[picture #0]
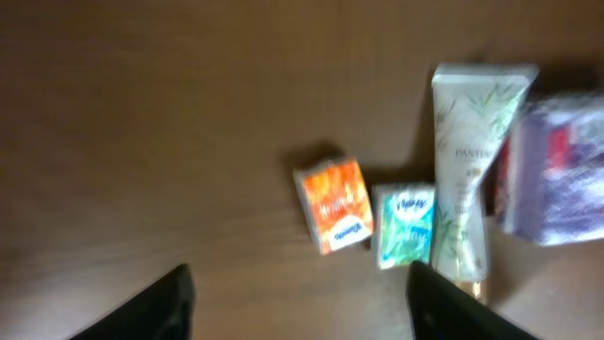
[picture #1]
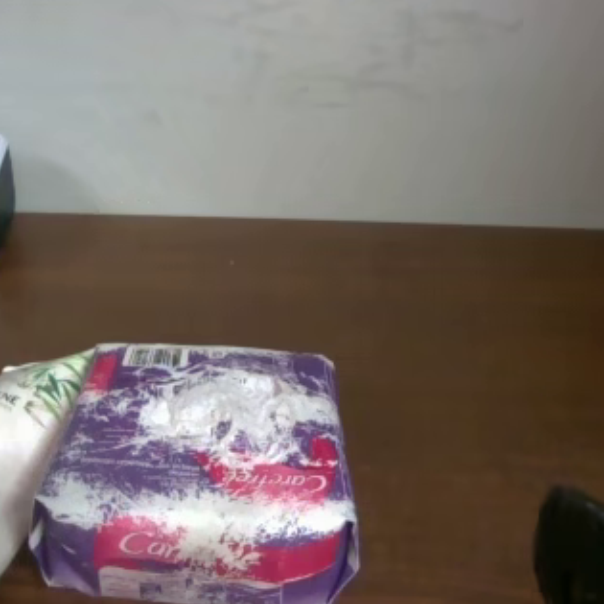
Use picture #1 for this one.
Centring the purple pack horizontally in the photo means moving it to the right.
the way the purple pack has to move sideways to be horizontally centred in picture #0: left.
